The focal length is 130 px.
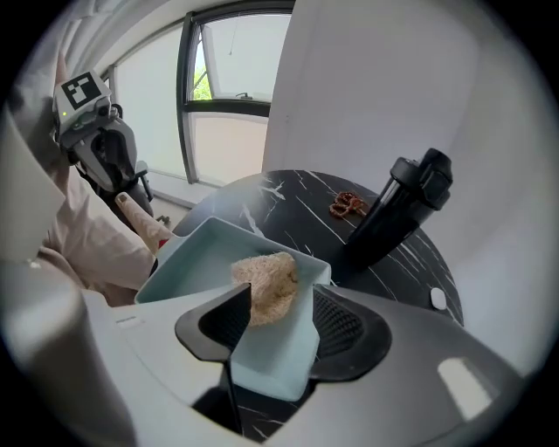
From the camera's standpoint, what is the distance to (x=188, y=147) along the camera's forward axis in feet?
3.53

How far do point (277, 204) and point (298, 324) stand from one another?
24.1 centimetres

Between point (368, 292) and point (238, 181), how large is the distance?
0.40 m

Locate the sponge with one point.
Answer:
(266, 284)

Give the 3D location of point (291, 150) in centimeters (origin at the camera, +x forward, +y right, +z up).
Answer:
(68.7, 6.2, 39.8)

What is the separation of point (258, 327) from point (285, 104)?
815 millimetres

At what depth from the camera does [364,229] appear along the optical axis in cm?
20.2

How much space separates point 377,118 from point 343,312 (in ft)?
2.71

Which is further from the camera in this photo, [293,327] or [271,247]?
[271,247]

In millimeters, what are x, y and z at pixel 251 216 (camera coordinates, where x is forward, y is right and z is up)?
(268, -58, 11)

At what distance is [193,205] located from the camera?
46.52 inches

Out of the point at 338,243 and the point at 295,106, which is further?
the point at 295,106

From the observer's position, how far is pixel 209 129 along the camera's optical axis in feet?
3.23

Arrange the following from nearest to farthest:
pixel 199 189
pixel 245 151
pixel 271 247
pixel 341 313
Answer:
pixel 341 313 < pixel 271 247 < pixel 245 151 < pixel 199 189

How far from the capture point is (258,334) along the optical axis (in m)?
0.13

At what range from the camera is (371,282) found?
0.20 metres

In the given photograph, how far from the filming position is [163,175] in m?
1.41

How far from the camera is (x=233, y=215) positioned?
260 mm
